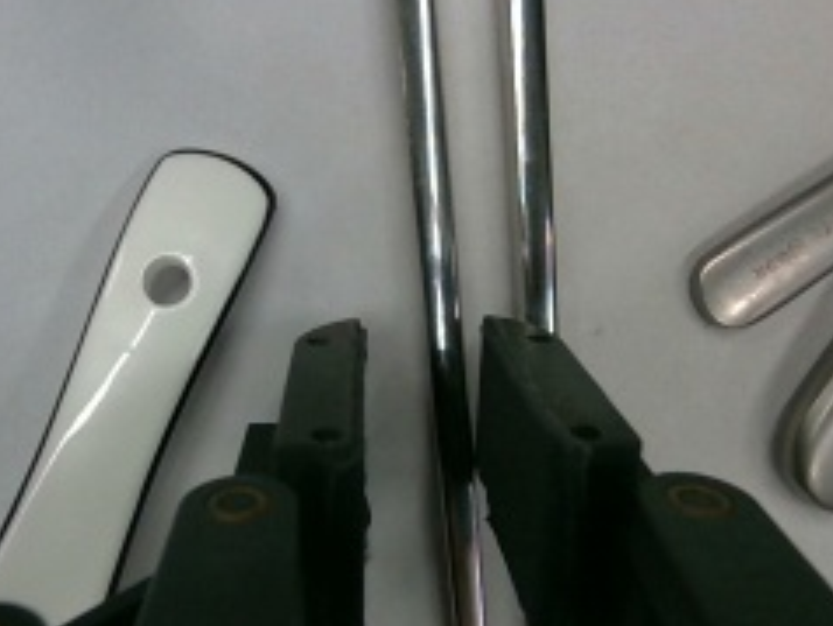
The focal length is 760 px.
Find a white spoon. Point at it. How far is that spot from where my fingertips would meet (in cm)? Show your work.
Where the fingertips would meet: pixel (425, 379), depth ≈ 11.4 cm
White spoon: pixel (138, 372), depth ≈ 9.8 cm
Ahead = object depth - fingertip depth = 9.8 - 11.4 = -1.6 cm
Right of the fingertips ≈ -3.8 cm
Down from the fingertips ≈ -0.2 cm
Distance = √(ahead² + right² + down²) = √((-1.6)² + (-3.8)² + (-0.2)²) = 4.1 cm
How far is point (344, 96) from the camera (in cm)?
11.1
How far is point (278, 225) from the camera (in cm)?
11.0
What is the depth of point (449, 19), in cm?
11.3
